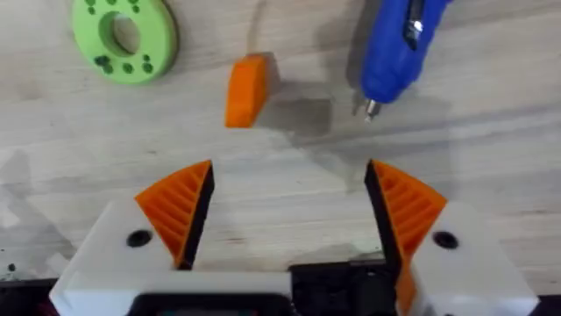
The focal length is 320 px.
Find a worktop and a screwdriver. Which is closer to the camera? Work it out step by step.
Worktop: at (289, 141), depth ≈ 32.7 cm
Screwdriver: at (396, 47), depth ≈ 24.0 cm
Depths: 24.0 < 32.7
Answer: screwdriver
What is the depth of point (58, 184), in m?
0.38
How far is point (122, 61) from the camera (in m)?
0.29
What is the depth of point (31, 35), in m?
0.31
